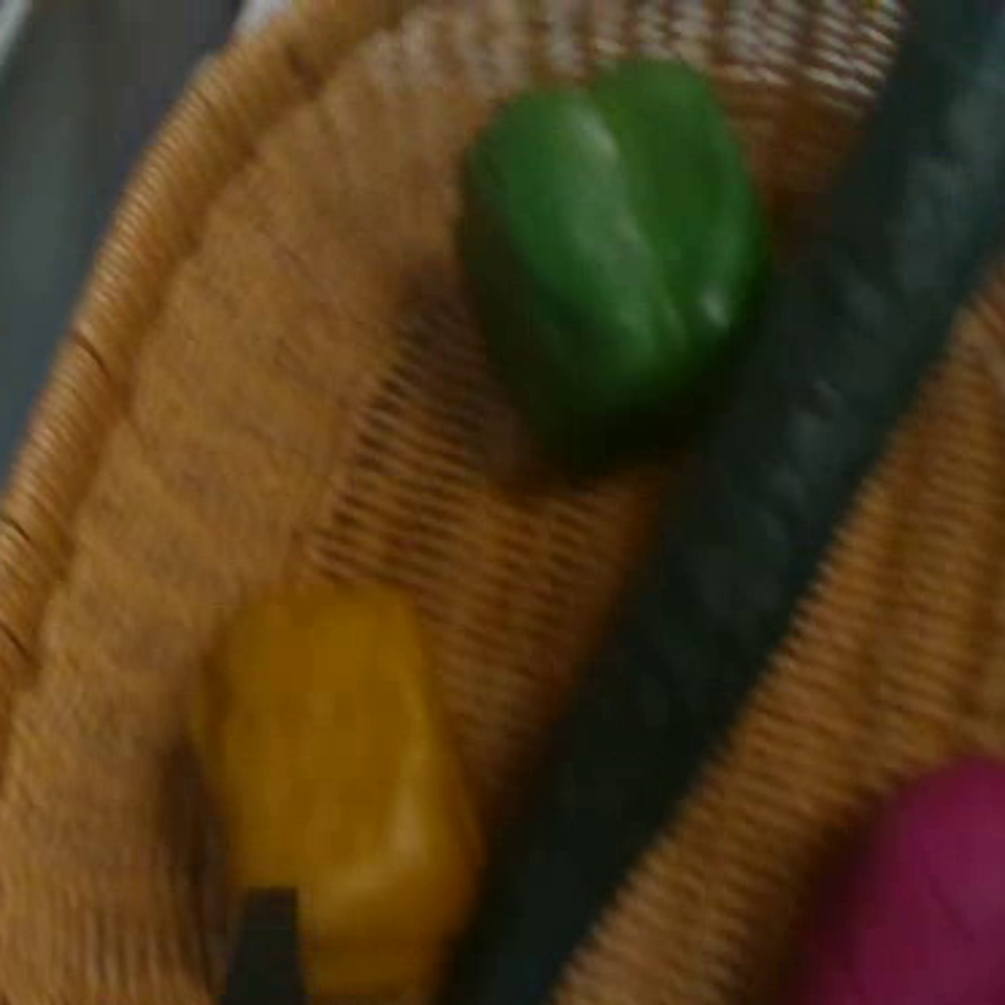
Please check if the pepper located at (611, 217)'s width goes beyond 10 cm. no
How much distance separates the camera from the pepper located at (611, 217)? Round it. about 37 cm
